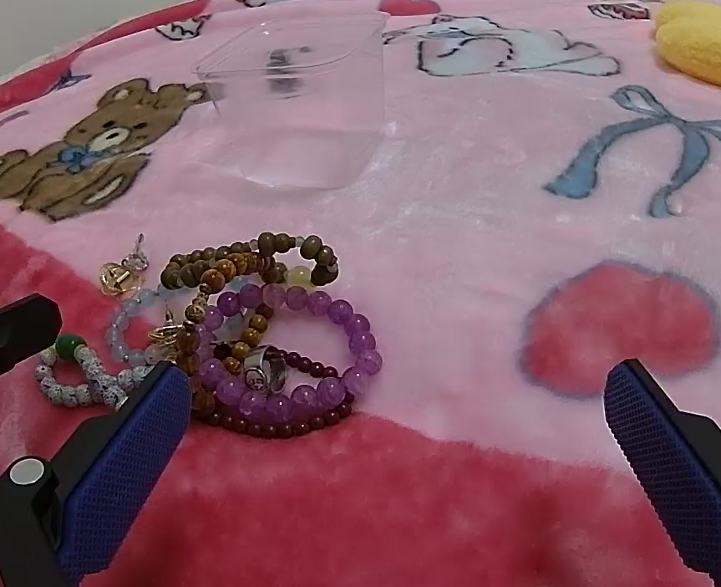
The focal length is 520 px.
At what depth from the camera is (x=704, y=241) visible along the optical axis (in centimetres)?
20.7

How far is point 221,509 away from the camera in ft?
0.469

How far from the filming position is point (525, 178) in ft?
0.892

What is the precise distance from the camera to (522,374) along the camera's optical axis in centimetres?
17.2

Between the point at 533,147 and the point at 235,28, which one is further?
the point at 235,28

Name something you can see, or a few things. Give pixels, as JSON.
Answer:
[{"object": "purple bracelet", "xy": [309, 355]}, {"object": "silver ring", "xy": [267, 370]}]

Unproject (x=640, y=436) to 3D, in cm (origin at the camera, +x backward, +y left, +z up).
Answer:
(-9.0, -5.5, -3.0)

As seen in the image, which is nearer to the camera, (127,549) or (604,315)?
(127,549)

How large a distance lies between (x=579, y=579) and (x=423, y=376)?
8.9cm

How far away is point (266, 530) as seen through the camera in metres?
0.137

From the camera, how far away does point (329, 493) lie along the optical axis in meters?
0.145

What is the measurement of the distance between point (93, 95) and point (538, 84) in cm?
44.5

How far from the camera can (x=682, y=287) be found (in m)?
0.185

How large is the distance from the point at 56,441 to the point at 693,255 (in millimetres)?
282

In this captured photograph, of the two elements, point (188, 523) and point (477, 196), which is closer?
point (188, 523)

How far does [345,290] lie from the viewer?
21.6 cm

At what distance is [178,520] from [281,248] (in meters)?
0.107

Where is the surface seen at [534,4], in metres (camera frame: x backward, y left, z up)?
(-0.630, -0.251, 0.414)
